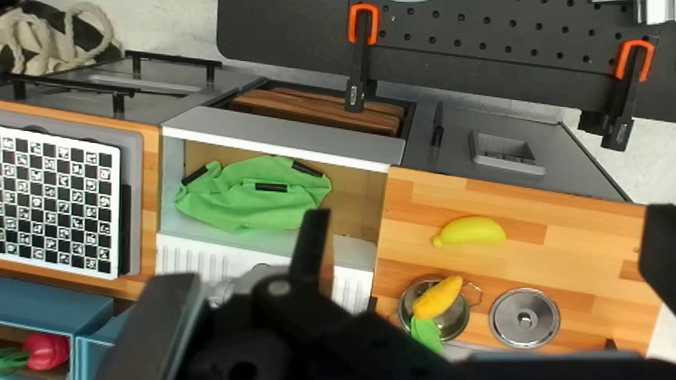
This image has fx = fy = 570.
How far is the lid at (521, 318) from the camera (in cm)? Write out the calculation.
True size ≈ 9.5 cm
Endpoints: (489, 318), (559, 318)
Apparent size = 559 - 489 = 70 px
Distance from the camera = focal length * true size / apparent size = 570 * 9.5 / 70 = 77.4 cm
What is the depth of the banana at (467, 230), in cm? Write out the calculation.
True size ≈ 8.0 cm
Endpoints: (440, 232), (502, 228)
Apparent size = sqrt((502 - 440)^2 + (232 - 228)^2) = 62 px
Distance from the camera = focal length * true size / apparent size = 570 * 8.0 / 62 = 73.5 cm
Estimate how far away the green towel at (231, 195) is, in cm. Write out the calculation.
True size ≈ 24.6 cm
Endpoints: (176, 200), (330, 188)
Apparent size = sqrt((330 - 176)^2 + (200 - 188)^2) = 154 px
Distance from the camera = focal length * true size / apparent size = 570 * 24.6 / 154 = 91.1 cm
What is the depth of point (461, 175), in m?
0.759
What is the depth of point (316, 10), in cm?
59.5
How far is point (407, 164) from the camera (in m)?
0.777
